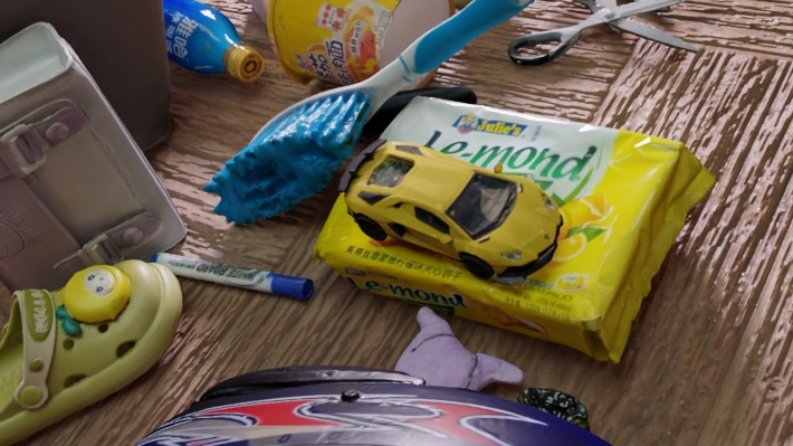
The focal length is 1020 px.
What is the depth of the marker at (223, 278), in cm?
77.8
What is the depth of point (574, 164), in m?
0.668
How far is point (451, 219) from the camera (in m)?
0.634
